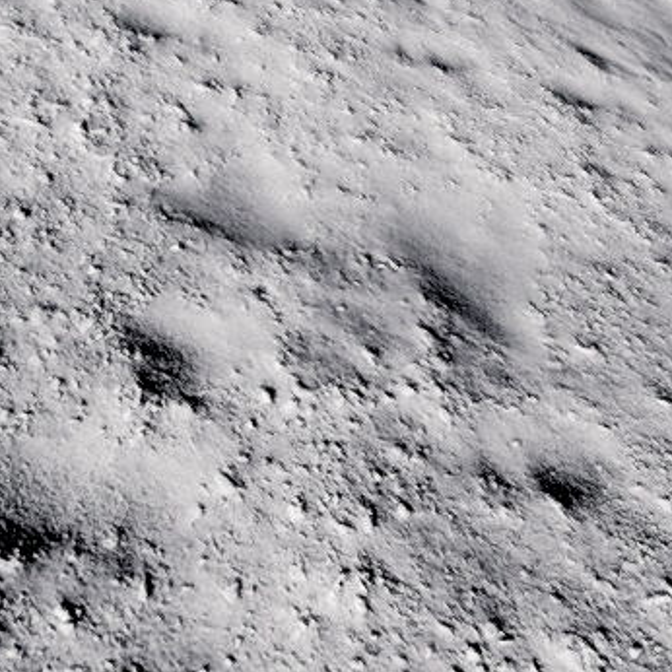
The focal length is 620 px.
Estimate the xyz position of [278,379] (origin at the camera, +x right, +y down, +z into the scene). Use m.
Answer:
(-0.32, 0.23, 3.58)

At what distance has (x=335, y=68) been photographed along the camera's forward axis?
544 centimetres

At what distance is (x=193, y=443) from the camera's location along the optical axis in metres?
3.27

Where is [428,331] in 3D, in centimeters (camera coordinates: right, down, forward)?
(60, -4, 397)

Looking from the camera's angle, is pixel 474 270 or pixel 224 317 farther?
pixel 474 270

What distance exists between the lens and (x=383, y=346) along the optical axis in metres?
3.84

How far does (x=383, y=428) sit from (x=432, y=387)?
1.40 ft

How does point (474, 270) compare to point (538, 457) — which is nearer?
point (538, 457)

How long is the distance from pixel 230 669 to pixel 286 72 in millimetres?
4470

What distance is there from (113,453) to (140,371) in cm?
48

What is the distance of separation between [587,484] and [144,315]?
107 inches

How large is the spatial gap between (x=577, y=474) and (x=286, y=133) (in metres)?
3.26

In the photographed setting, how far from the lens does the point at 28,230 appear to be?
3.88m

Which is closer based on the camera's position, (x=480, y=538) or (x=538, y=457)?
(x=480, y=538)

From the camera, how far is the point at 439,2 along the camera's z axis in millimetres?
6446

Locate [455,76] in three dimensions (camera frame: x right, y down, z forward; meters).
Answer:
(1.16, -2.51, 5.74)

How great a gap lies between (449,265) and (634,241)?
5.76ft

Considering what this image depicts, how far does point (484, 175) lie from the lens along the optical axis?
5.04 m

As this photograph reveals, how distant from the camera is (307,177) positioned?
4.64 meters

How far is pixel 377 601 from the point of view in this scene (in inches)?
117

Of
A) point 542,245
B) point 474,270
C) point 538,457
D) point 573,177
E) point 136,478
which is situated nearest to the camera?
point 136,478

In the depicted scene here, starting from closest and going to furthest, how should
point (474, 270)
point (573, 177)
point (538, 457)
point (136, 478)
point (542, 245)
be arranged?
point (136, 478) < point (538, 457) < point (474, 270) < point (542, 245) < point (573, 177)

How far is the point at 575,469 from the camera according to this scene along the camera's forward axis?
356cm
